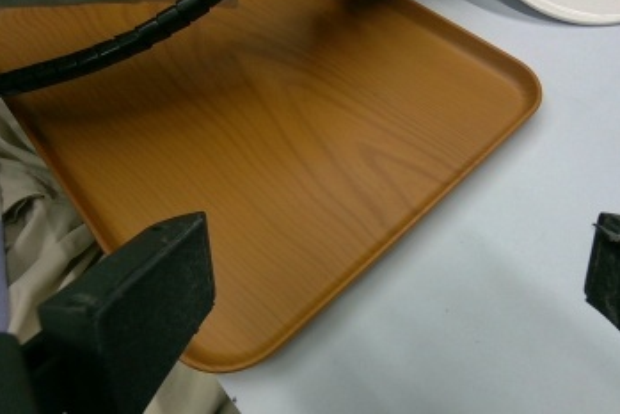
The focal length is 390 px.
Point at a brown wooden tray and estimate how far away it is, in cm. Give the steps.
Location: (283, 137)
Edges: (109, 249), (436, 16)
Size in pixels = √((436 - 109)² + (249 - 16)²) = 402 px
Actual size ≈ 26.8 cm
Depth = focal length × actual size / size in pixels = 390 × 26.8 / 402 = 26.0 cm
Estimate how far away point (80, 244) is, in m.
0.236
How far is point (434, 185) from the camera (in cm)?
22.5
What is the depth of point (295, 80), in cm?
27.2
